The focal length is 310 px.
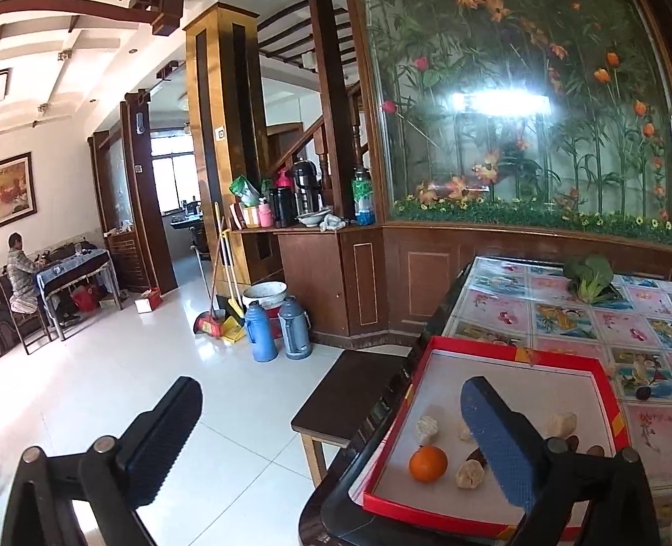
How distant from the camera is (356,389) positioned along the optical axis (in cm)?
74.5

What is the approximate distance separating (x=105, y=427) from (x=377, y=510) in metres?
1.708

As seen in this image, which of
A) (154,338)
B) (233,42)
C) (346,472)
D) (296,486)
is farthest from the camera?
(154,338)

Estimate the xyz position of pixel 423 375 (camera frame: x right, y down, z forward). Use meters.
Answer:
(0.109, 0.126, 0.357)

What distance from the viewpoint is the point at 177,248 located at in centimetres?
413.2

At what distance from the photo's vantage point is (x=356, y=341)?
174.7 cm

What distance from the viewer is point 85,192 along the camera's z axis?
325.3 cm

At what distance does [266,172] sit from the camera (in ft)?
6.916

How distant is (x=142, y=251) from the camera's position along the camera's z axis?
3039 millimetres

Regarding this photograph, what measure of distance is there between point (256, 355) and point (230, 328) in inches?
19.68

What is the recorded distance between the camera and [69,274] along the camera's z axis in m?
2.261

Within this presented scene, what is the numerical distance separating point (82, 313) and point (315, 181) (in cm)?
320.6

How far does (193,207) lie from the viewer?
476.6 cm

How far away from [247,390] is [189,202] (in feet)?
14.236

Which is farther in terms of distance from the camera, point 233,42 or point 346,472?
point 233,42

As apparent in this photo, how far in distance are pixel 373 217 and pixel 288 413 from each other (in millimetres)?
1076

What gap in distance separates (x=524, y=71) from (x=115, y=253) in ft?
15.105

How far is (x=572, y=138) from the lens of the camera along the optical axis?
1039 mm

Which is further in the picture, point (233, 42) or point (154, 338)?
point (154, 338)

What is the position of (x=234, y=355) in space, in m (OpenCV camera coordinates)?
(-0.642, 0.513, 1.818)

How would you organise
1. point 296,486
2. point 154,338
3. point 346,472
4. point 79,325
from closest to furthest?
point 346,472
point 296,486
point 154,338
point 79,325

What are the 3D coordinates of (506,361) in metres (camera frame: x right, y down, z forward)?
(0.231, 0.115, 0.356)

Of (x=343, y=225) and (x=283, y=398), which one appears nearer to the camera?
(x=283, y=398)
